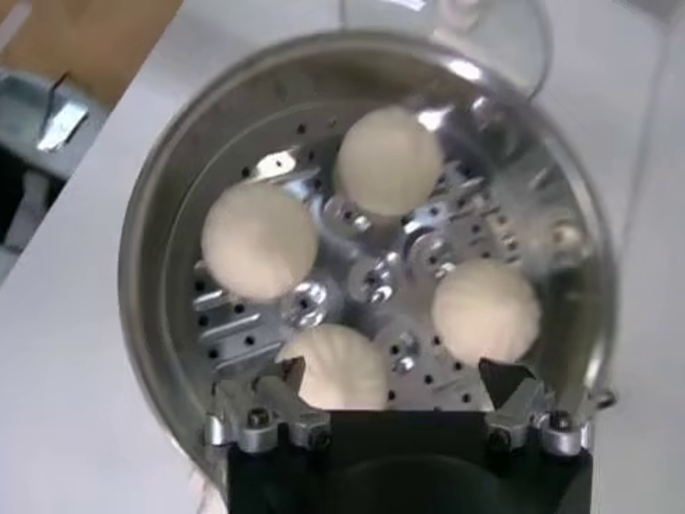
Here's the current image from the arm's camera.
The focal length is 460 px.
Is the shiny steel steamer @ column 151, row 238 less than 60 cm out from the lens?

Yes

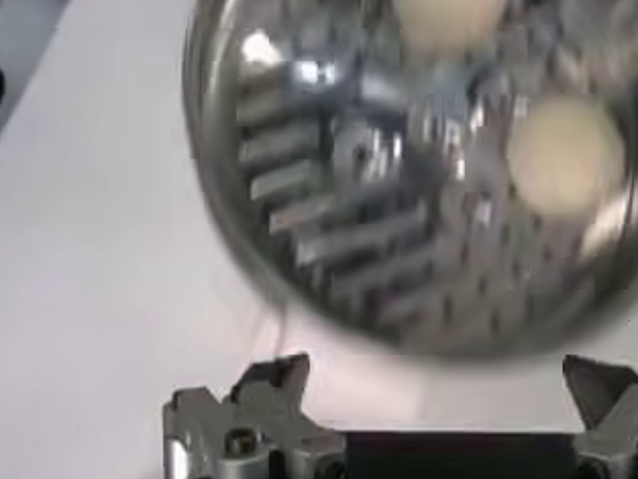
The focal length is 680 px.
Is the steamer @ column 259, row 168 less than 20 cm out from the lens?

No

